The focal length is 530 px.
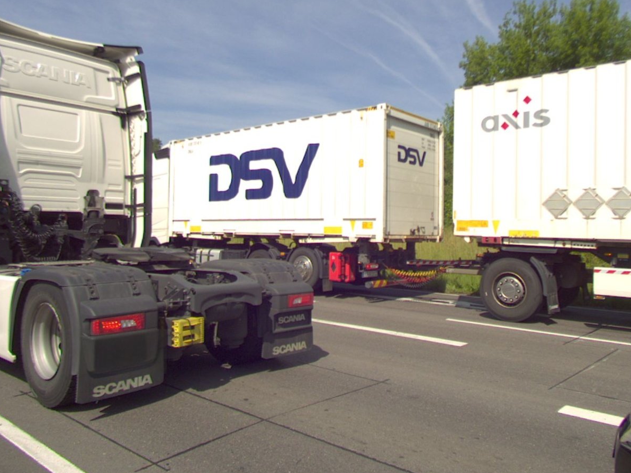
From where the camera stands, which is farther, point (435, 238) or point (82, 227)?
point (435, 238)

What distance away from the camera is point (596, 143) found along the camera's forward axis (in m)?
7.93

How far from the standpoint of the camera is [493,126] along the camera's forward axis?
8.94 metres

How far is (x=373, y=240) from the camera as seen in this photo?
34.9 ft

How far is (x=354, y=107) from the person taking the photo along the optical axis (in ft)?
35.3

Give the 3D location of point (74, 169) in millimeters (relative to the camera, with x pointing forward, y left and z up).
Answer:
(7251, 3304, 902)

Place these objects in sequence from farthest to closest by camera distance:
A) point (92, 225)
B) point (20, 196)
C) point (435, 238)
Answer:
point (435, 238), point (92, 225), point (20, 196)

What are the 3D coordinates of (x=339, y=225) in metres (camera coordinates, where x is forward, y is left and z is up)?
(11.19, -0.51, 0.23)

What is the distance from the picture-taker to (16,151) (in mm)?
6690

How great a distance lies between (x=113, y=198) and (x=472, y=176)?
7.71 meters

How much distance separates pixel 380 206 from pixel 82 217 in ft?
18.0

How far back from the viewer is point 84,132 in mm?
7371

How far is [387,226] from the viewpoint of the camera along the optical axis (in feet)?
34.1

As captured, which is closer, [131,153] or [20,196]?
[20,196]

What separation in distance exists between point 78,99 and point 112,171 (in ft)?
3.55

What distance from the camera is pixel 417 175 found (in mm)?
9980

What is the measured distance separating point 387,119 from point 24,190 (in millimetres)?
6508

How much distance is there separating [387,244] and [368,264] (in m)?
0.65

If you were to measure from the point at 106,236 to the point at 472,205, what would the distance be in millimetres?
7652

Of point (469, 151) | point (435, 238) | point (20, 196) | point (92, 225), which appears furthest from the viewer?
point (469, 151)

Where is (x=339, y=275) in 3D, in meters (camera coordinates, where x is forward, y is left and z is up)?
(11.30, -0.52, -0.80)

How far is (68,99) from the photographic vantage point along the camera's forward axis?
730cm

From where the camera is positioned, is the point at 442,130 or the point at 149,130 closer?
the point at 149,130
